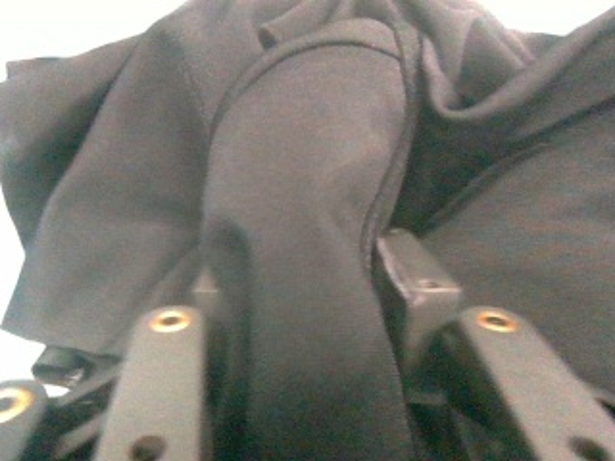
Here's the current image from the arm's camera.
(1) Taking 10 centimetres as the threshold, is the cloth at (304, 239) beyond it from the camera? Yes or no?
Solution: no
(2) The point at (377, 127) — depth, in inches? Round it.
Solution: It's about 4 inches away.
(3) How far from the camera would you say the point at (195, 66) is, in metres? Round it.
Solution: Depth: 0.10 metres.
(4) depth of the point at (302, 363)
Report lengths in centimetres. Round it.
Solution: 7 centimetres.
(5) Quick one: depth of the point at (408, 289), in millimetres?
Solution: Approximately 72 millimetres.
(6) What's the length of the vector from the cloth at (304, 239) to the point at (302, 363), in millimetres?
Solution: Approximately 22 millimetres.
